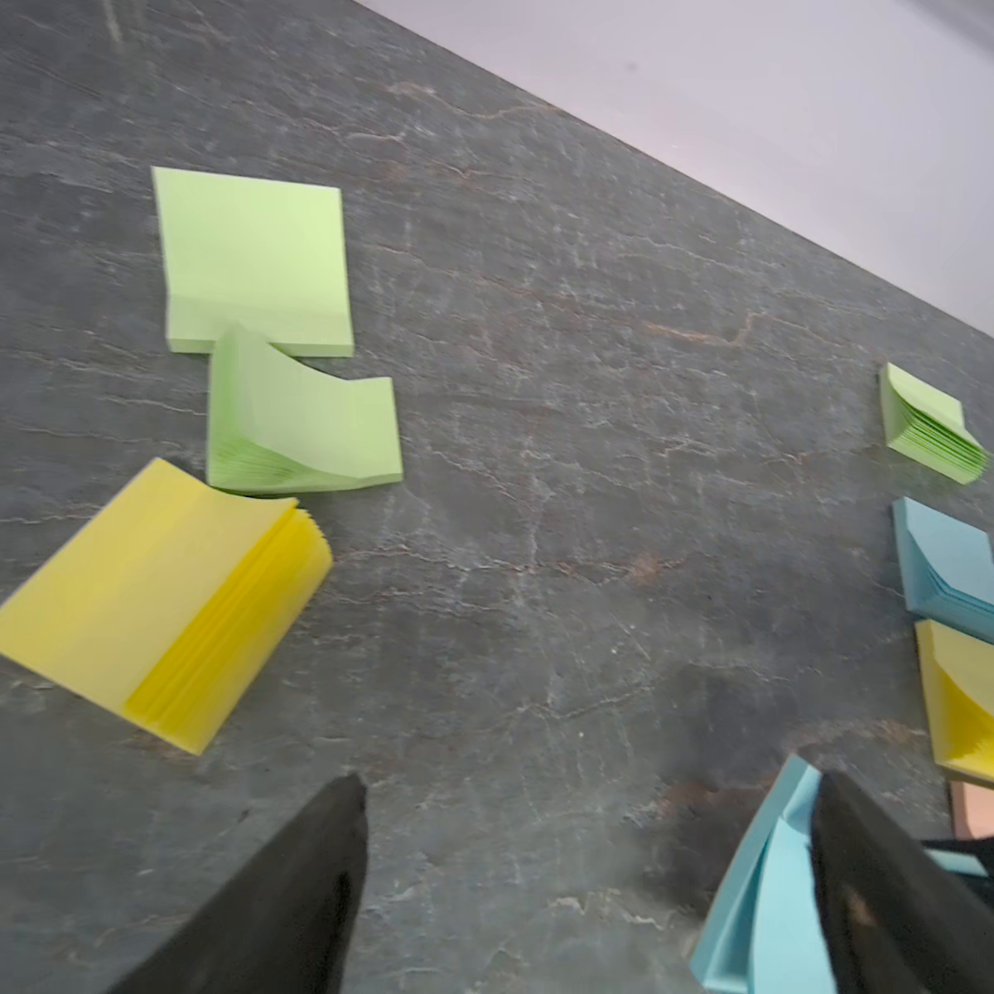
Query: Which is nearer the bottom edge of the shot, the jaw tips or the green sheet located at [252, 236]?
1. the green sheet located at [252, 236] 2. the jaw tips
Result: 2
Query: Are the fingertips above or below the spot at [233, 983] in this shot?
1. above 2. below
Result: 1
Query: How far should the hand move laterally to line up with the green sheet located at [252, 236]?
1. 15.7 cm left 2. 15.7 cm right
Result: 1
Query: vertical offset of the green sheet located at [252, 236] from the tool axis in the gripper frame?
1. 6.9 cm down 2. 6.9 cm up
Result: 2
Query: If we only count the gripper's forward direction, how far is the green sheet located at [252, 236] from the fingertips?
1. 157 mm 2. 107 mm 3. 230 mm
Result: 3
